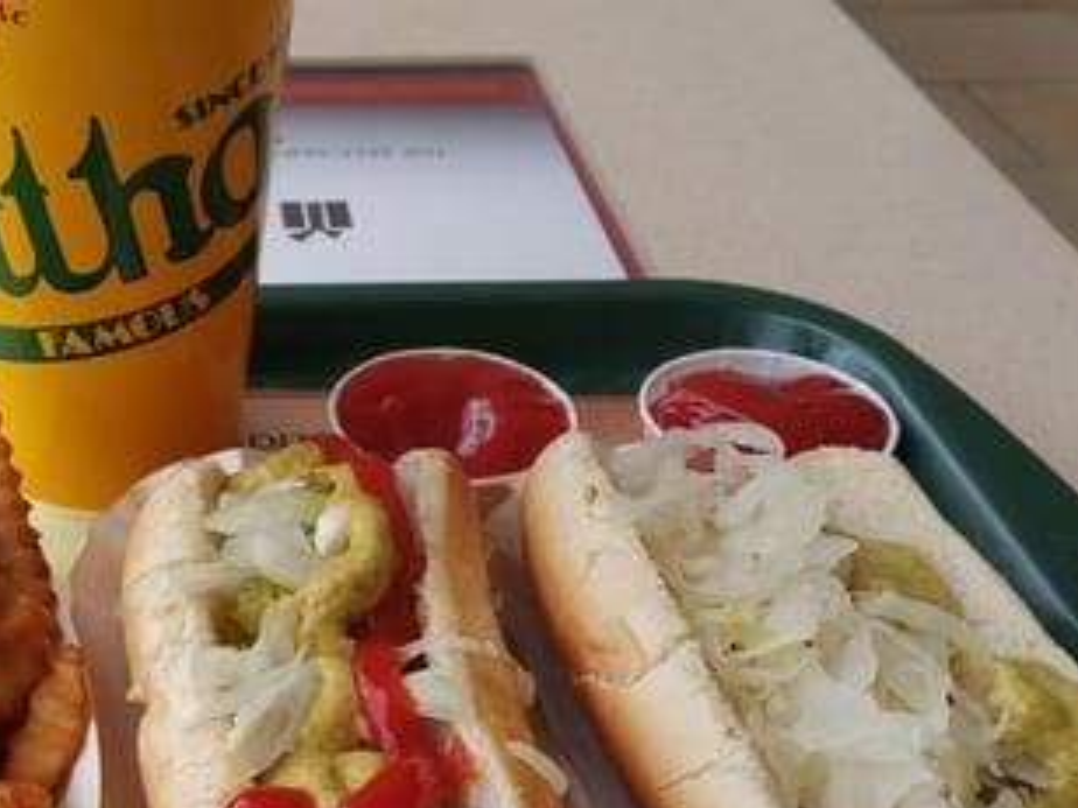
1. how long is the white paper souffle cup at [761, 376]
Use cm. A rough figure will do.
6 cm.
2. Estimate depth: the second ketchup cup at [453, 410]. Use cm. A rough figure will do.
51 cm.
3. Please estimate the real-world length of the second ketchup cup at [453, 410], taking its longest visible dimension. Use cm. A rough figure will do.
6 cm.
